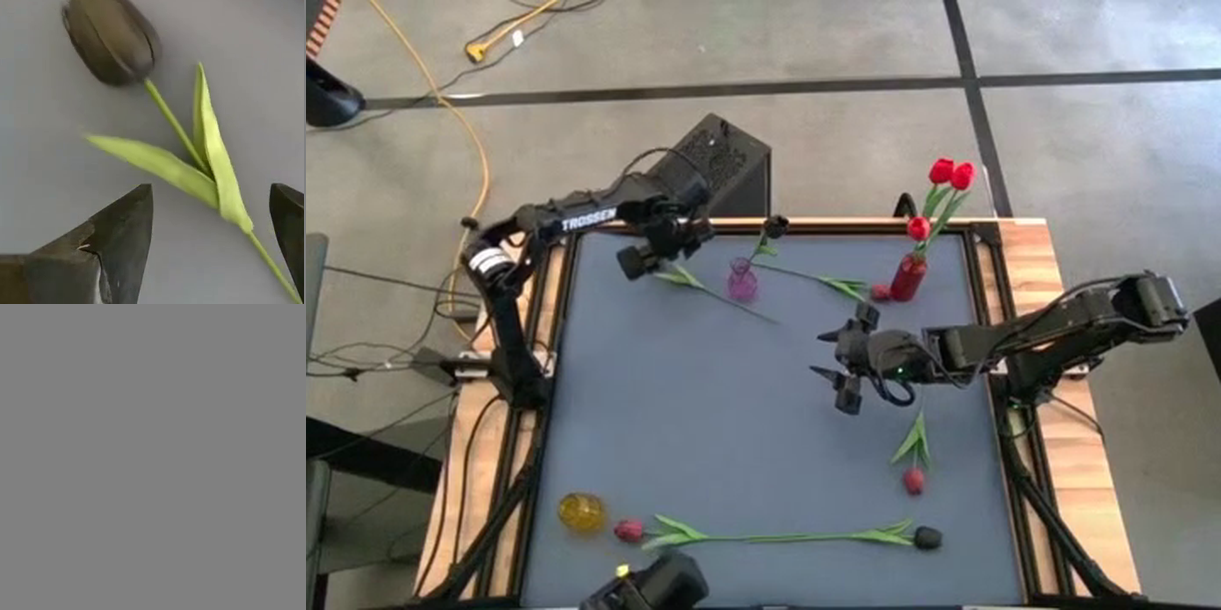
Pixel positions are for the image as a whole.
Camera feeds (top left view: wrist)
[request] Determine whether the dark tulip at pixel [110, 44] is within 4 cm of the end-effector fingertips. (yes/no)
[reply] No
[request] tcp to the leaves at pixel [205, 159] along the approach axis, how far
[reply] About 4.9 cm
